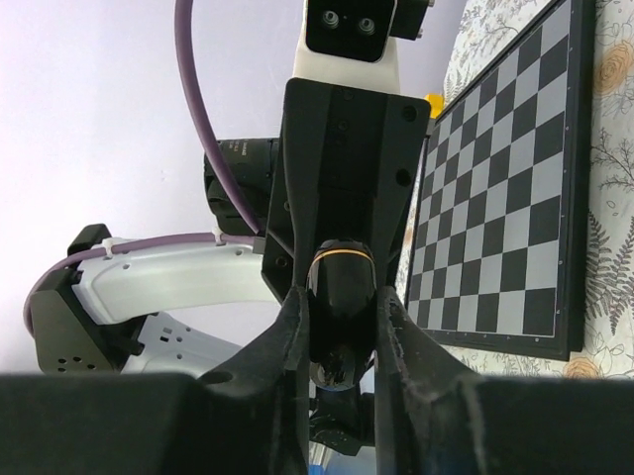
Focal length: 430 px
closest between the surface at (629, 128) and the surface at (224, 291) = the surface at (629, 128)
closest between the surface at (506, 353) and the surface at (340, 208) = the surface at (340, 208)
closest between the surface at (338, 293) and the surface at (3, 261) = the surface at (338, 293)
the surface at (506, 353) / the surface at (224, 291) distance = 25 cm
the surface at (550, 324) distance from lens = 29 cm
